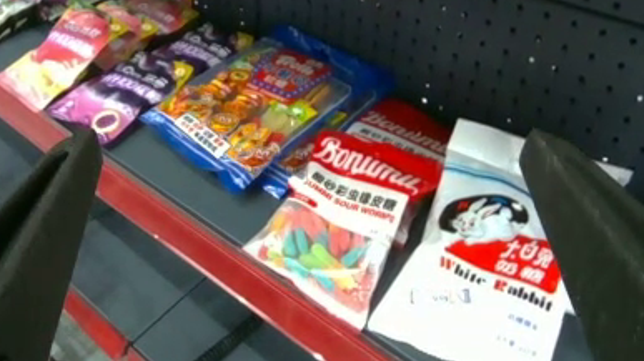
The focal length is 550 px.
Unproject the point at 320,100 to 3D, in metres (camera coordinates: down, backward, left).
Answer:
(-0.088, -0.609, 0.002)

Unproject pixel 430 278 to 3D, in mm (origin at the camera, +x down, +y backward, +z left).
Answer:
(80, -459, -87)

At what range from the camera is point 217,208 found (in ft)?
1.751

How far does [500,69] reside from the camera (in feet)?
1.915

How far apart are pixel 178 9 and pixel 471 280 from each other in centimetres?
57.1

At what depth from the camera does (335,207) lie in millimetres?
505

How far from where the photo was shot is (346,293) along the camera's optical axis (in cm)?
46.3

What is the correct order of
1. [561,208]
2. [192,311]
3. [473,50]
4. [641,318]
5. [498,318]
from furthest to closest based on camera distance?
[192,311]
[473,50]
[498,318]
[561,208]
[641,318]

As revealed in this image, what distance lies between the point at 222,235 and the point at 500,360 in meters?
0.258

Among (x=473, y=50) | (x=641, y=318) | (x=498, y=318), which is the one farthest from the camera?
(x=473, y=50)

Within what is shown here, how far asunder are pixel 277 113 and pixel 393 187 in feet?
0.535

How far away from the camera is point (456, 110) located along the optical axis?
64.4 centimetres

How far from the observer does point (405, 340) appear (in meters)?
0.445

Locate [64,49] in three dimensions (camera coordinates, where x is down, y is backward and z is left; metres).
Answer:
(-0.171, -0.681, 0.334)

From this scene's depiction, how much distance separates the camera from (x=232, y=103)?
598mm

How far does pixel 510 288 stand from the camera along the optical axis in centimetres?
45.2

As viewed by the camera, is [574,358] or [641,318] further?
[574,358]

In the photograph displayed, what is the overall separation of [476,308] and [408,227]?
0.306ft

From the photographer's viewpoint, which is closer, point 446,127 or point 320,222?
point 320,222

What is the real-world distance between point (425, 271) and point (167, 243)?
0.837 feet

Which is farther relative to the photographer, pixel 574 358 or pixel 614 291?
pixel 574 358

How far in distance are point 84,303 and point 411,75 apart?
2.155ft

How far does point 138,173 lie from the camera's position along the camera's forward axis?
56.3cm
